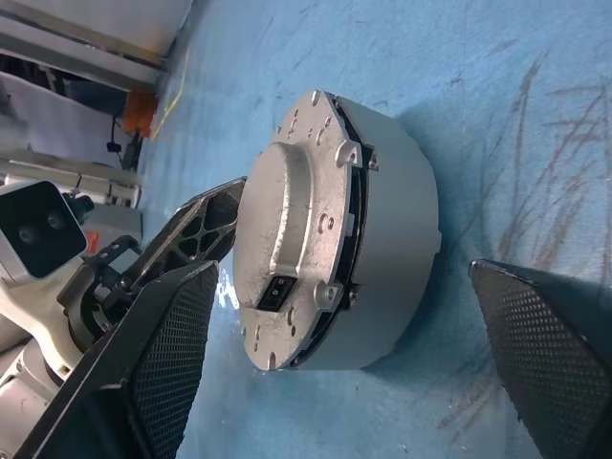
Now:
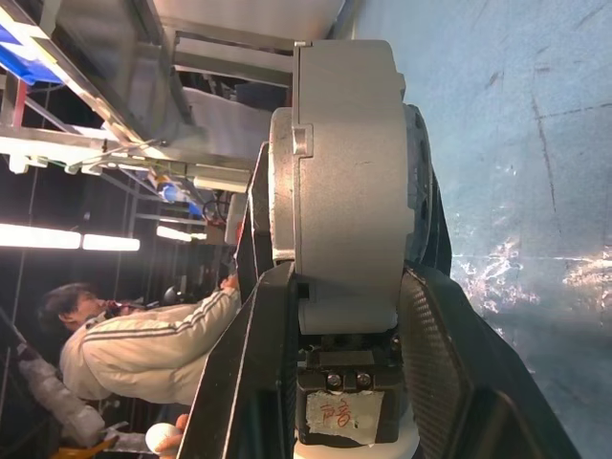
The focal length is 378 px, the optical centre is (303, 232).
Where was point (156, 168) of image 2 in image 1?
out of view
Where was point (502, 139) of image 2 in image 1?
[259, 141]
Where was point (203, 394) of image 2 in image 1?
on the gripper
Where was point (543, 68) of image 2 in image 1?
[280, 89]
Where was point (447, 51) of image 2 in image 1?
[240, 71]
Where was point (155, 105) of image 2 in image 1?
out of view
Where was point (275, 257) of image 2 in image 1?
on the gripper
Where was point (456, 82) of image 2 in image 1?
[243, 97]
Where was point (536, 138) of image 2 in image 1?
hidden
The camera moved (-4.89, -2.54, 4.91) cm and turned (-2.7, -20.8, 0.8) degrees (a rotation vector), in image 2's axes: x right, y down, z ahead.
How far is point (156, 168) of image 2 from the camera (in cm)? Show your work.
Match in image 1: out of view, so can't triangulate
Depth by eye: about 96.3 cm
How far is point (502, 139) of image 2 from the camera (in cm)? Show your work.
Match in image 1: (259, 141)
Lens distortion: small
With the camera's turn undone = (259, 141) rotated by (2.7, 20.8, -0.8) degrees = (397, 119)
Disparity in x = 397 - 502 = -105 px
Pixels from centre = 397 - 303 = 94 px
Depth = (focal length * move right - pixels from centre * move ahead) / disparity = (378 * (-4.89) - 94 * 4.91) / (-105) = (-1848.42 - 461.54) / (-105) = -2309.96 / (-105) = 22.0 cm
